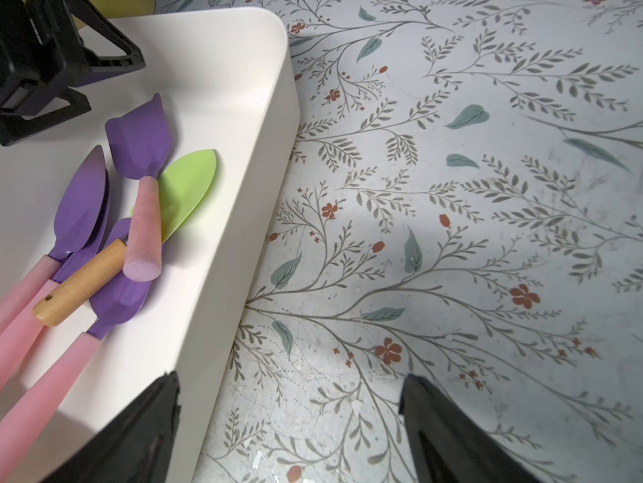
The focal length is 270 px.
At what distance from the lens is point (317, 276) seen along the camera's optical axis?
210mm

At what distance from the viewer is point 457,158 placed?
0.731 ft

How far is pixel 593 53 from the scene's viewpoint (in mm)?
233

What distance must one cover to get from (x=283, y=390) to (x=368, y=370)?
2.37 inches

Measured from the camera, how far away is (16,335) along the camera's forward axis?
19.7 centimetres

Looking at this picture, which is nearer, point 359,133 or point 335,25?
point 359,133

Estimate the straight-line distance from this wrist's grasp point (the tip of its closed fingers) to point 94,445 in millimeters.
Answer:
57

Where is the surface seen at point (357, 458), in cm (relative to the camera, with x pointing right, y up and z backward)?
(2.1, -12.4, -17.2)

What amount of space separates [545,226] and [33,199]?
1.410ft

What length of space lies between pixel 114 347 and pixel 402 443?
0.751ft

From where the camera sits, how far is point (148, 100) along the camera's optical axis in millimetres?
282

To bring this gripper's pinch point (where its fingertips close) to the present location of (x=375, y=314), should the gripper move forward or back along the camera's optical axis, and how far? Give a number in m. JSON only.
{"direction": "forward", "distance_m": 0.101}

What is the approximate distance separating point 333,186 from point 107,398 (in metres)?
0.243

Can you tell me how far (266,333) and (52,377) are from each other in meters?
0.160

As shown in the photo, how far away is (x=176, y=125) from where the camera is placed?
28.0cm

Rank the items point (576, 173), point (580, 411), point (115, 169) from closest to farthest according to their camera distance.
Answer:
point (580, 411), point (576, 173), point (115, 169)

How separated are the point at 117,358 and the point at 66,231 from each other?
0.436 feet

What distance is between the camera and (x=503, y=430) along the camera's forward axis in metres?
0.167

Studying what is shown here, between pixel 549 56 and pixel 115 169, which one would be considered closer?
pixel 549 56

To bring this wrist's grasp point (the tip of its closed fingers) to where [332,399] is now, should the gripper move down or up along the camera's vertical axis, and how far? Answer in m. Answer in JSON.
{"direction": "down", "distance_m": 0.049}

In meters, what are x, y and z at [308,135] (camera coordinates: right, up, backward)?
(-0.014, 0.093, -0.252)

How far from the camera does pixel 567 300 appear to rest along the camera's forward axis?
183mm

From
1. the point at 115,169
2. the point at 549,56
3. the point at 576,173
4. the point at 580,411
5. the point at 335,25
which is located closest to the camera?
the point at 580,411

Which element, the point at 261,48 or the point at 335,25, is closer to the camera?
the point at 261,48

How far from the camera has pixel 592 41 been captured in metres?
0.236

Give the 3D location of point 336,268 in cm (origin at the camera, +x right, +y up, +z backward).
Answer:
(1.1, -1.9, -21.0)

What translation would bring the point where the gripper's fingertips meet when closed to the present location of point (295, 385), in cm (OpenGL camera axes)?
(-1.0, -4.4, -9.4)
